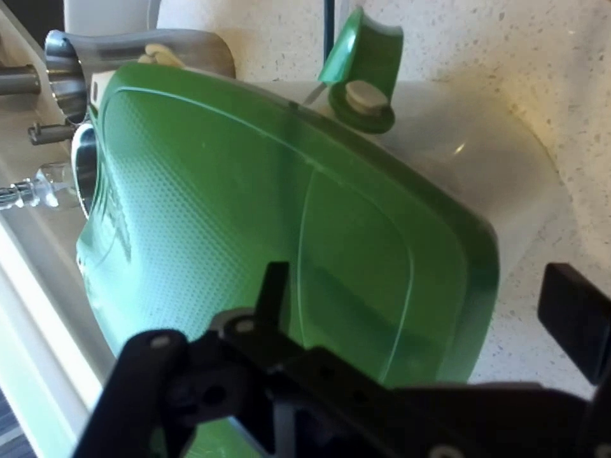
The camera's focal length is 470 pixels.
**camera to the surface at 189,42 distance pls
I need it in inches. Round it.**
20 inches.

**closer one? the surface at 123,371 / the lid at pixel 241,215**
The surface at 123,371.

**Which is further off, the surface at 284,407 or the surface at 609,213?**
The surface at 609,213.

